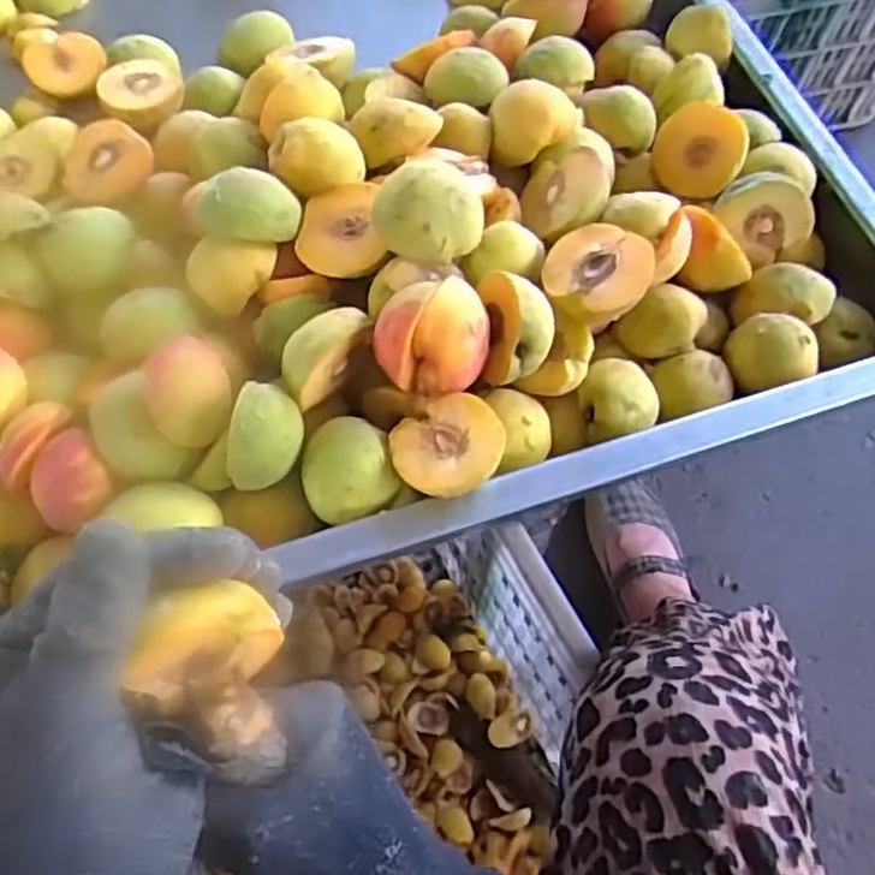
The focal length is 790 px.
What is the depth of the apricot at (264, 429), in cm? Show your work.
Edges: (264, 382), (264, 489)
Actual size ≈ 5.7 cm
Size in the image = 489 - 382 = 107 px
Depth = focal length · actual size / size in the image = 790 · 5.7 / 107 = 42.1 cm
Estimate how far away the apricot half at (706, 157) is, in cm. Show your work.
Edges: (700, 101), (700, 201)
Actual size ≈ 7.0 cm
Size in the image = 201 - 101 = 100 px
Depth = focal length · actual size / size in the image = 790 · 7.0 / 100 = 55.3 cm
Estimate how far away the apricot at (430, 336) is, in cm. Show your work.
Edges: (432, 281), (432, 396)
Actual size ≈ 6.3 cm
Size in the image = 396 - 281 = 115 px
Depth = focal length · actual size / size in the image = 790 · 6.3 / 115 = 43.3 cm
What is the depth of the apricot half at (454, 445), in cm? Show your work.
Edges: (387, 445), (506, 445)
Actual size ≈ 6.3 cm
Size in the image = 506 - 387 = 119 px
Depth = focal length · actual size / size in the image = 790 · 6.3 / 119 = 41.8 cm
